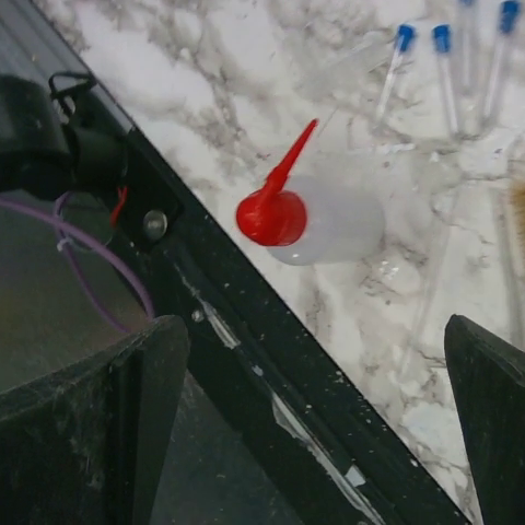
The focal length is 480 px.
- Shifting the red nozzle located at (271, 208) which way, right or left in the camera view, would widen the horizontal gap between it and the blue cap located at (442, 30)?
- left
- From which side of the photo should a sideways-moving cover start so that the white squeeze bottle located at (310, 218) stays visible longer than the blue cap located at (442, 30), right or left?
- right
